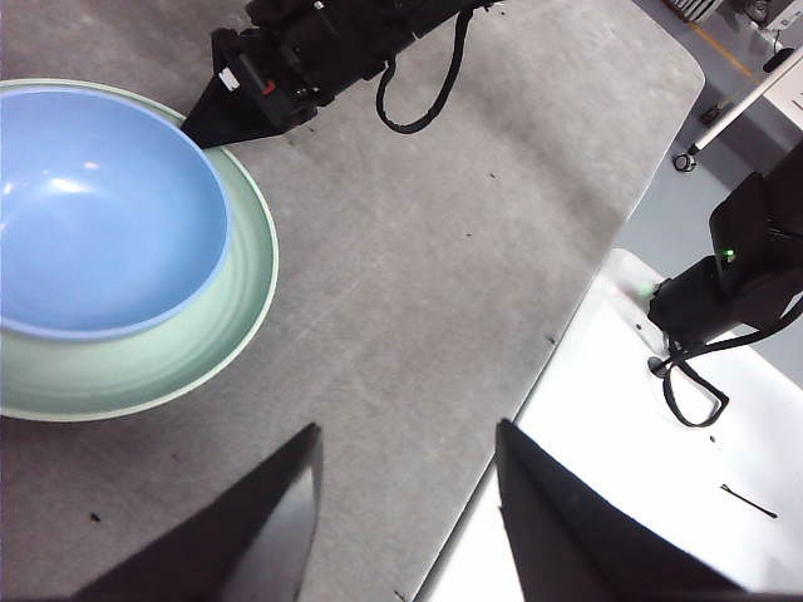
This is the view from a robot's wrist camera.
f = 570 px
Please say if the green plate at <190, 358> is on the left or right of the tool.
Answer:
Going by the photo, left.
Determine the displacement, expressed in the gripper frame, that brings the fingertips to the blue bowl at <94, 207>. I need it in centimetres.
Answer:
Roughly 17.0 centimeters left, 1.1 centimeters up and 20.0 centimeters forward.
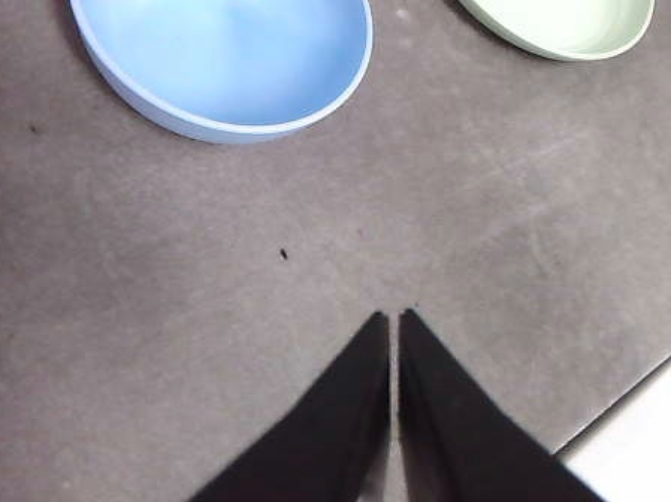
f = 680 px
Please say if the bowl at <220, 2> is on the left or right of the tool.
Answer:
Going by the photo, left.
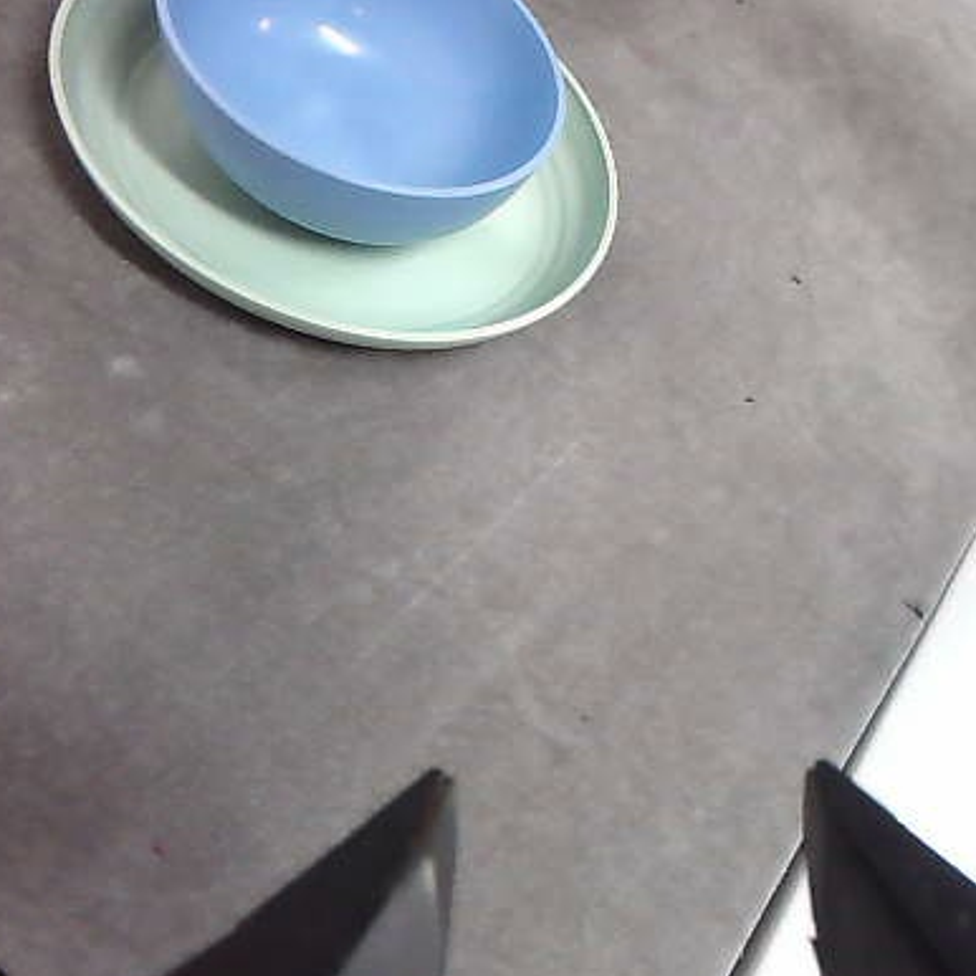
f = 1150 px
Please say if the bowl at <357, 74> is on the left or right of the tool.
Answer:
Going by the photo, left.
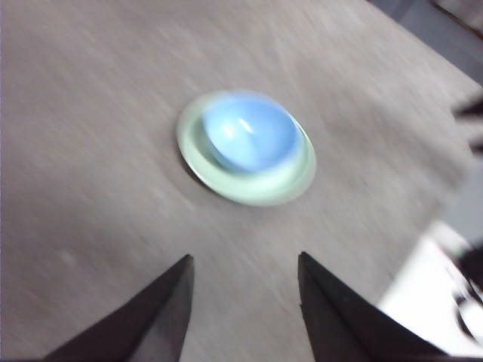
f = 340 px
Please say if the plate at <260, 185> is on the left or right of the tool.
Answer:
Going by the photo, right.
